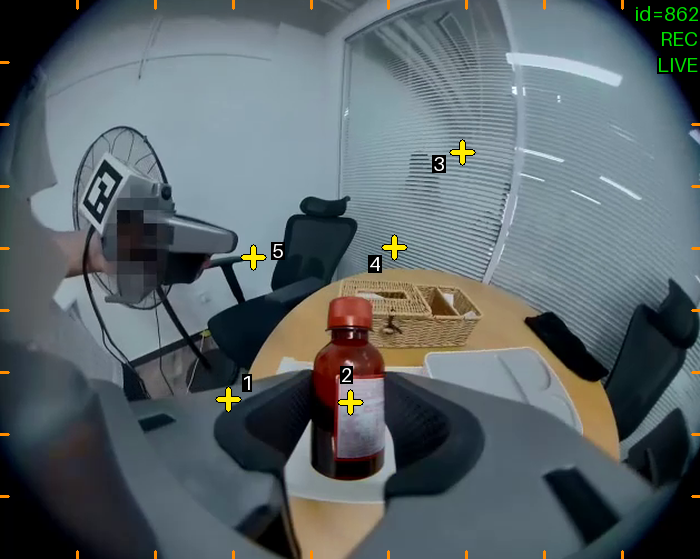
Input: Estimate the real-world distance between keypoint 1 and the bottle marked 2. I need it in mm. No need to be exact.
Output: 63 millimetres
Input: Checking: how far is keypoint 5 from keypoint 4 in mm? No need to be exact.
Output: 942 millimetres
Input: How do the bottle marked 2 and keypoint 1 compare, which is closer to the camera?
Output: keypoint 1
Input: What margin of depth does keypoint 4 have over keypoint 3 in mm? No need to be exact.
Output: 426 millimetres
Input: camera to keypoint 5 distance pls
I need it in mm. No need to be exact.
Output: 1081 millimetres
